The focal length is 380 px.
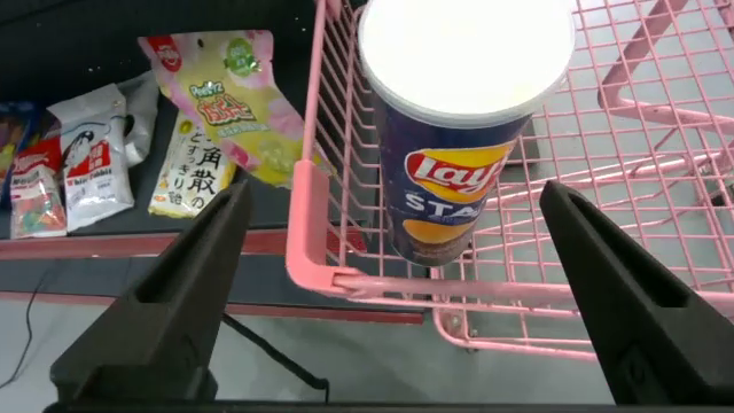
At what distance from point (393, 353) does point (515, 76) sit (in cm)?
83.4

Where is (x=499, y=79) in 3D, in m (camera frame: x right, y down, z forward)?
(0.041, -0.039, 0.115)

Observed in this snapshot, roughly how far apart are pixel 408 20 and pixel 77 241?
0.676 meters

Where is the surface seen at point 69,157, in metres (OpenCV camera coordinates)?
(-0.468, -0.081, 0.598)

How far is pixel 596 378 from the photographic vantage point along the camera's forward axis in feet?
2.392

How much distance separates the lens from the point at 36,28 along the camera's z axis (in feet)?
1.957

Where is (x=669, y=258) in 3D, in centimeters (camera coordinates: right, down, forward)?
(60.0, 9.8, 75.1)

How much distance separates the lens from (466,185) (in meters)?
0.159

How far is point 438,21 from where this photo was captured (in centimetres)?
12.6

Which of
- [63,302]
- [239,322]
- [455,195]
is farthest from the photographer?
[63,302]

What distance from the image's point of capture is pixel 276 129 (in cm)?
39.0

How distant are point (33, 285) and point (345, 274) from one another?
1413 mm

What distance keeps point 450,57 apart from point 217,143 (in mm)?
383

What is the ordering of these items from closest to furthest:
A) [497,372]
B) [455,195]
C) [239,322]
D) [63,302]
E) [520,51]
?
[520,51] → [455,195] → [497,372] → [239,322] → [63,302]

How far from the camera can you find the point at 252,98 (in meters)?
0.358

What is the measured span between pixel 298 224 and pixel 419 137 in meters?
0.103

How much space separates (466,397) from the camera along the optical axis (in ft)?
2.616

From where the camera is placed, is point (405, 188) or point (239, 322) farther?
point (239, 322)

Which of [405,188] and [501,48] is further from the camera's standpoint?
[405,188]

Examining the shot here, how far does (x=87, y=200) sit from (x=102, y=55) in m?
0.249

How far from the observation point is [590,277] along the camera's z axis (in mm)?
99

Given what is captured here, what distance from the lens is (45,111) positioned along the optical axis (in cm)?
72.6
